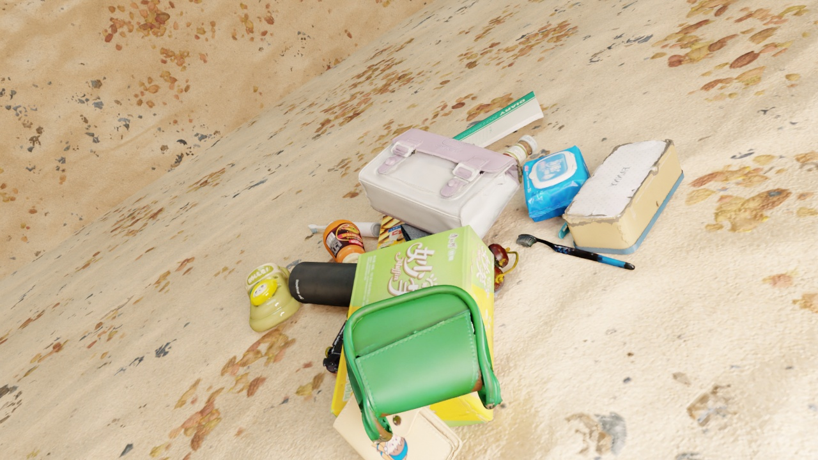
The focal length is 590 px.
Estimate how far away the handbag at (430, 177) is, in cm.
86.2
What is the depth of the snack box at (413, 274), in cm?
65.1
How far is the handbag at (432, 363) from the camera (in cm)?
52.9
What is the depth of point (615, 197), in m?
0.702
